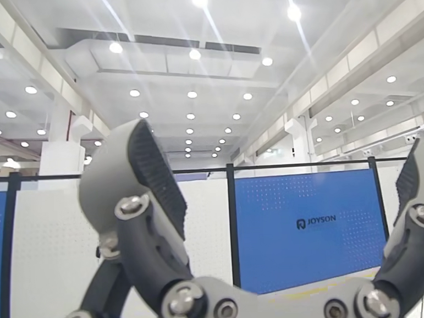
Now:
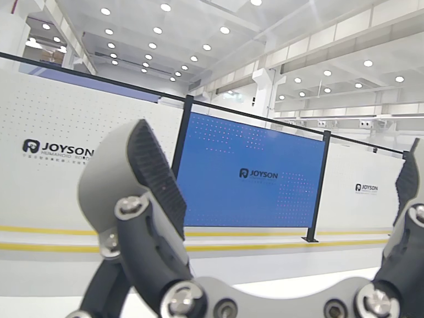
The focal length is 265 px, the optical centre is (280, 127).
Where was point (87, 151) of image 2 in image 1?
hidden
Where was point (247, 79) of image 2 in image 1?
[281, 133]
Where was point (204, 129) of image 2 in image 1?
[254, 191]
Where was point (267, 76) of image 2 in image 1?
[299, 124]
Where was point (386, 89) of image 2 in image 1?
[420, 98]
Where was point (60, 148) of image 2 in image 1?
hidden
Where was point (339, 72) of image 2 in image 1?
[366, 98]
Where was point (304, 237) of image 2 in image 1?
hidden
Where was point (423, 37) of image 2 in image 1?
out of view
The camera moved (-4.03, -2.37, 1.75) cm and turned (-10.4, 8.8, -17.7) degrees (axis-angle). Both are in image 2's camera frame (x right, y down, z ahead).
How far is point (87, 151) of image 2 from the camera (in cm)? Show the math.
Match in image 1: hidden, so can't triangulate
Depth by eye ≈ 176.6 cm
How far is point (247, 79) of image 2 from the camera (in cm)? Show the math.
Match in image 1: (281, 133)
Lens distortion: small
Corrected for the turn = (281, 133) rotated by (10.4, -8.8, 17.7) degrees = (246, 79)
Disparity in x = 246 − 247 = -1 px, too small to triangulate
Depth by eye ≈ 804.4 cm
